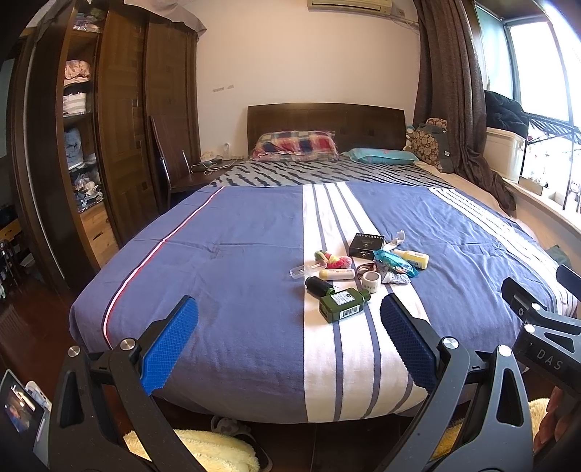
Estimate how far from the lens the black box @ [367, 245] is. No need to be exact. Answer in a sentence.

Relative to the camera, the black box @ [367, 245] sits at a depth of 467 millimetres.

Range to the pink-green scrunchie @ [332, 259]? No need to be exact. Answer in a sentence.

The camera sees the pink-green scrunchie @ [332, 259] at a depth of 433 millimetres.

In the actual world, the blue striped bedspread @ [225, 261] is how far from the pink-green scrunchie @ [332, 259]? No need to be exact. Answer in a sentence.

The blue striped bedspread @ [225, 261] and the pink-green scrunchie @ [332, 259] are 229 millimetres apart.

Work out how far the tape roll @ [371, 280] is from the camera's viewpoint. No need to be exact. Answer in a sentence.

Measured from the camera, the tape roll @ [371, 280] is 380 millimetres away.

For this image, is the blue wrapper @ [394, 262] less than 900 millimetres away from the camera?

yes

In this picture, how far from the camera is the dark wardrobe @ [109, 145]? No need to be exact. Answer in a sentence.

The depth of the dark wardrobe @ [109, 145] is 934 millimetres.

The spot at pixel [105, 208] — depth? No need to be exact. Answer in a sentence.

Measured from the camera, the spot at pixel [105, 208] is 1033 millimetres away.

How far does the spot at pixel [295, 310] lie from the point of view of this shot? No need to be exact. Answer in a sentence.

The distance from the camera to the spot at pixel [295, 310] is 342 millimetres.

